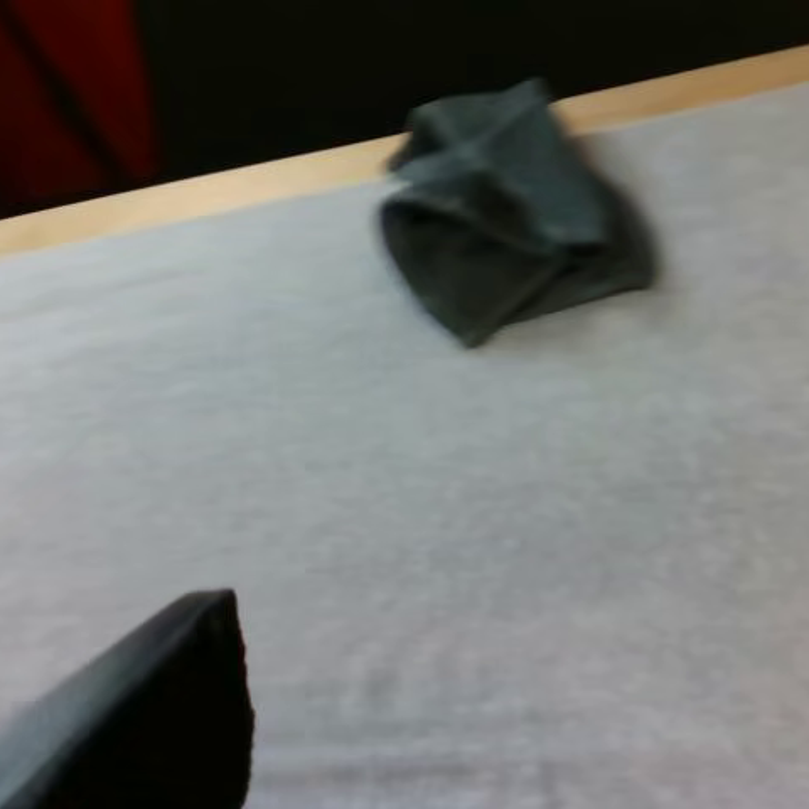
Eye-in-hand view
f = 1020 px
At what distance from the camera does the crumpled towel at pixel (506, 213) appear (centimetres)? 60.7 centimetres
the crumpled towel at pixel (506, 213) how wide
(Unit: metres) 0.133 metres
